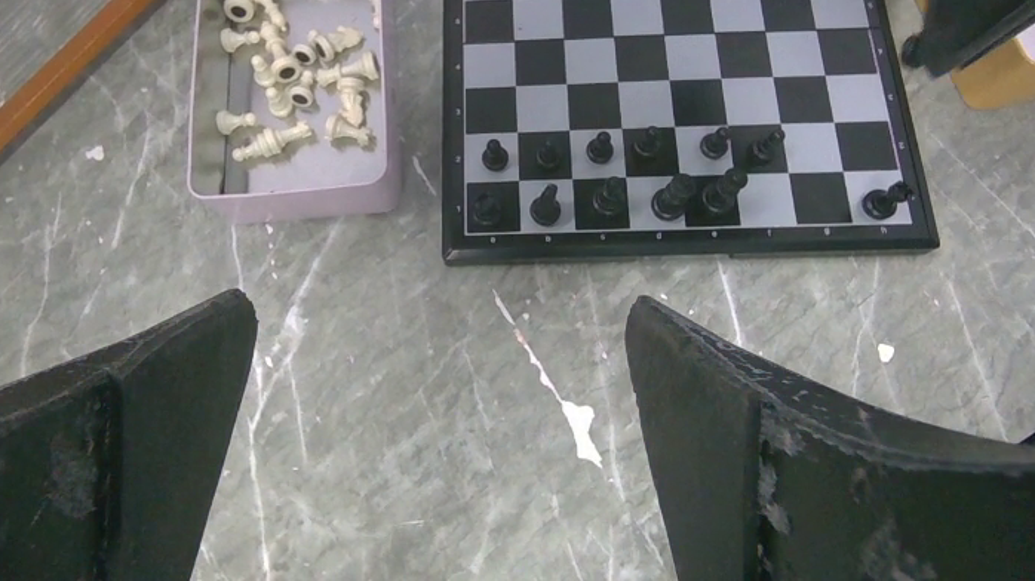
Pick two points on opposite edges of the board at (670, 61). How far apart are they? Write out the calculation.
Real size ≈ 28.0 cm
Edge pixels: (443, 68), (895, 56)
Size in pixels = √((895 − 443)² + (68 − 56)²) = 452 px
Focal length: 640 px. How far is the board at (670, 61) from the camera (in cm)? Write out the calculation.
Distance = focal length × real size ÷ size in pixels = 640 × 28.0 ÷ 452 = 39.6 cm
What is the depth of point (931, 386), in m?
0.351
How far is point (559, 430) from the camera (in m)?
0.357
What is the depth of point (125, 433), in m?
0.093
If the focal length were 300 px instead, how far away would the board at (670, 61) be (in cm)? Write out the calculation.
Distance = focal length × real size ÷ size in pixels = 300 × 28.0 ÷ 452 = 18.6 cm
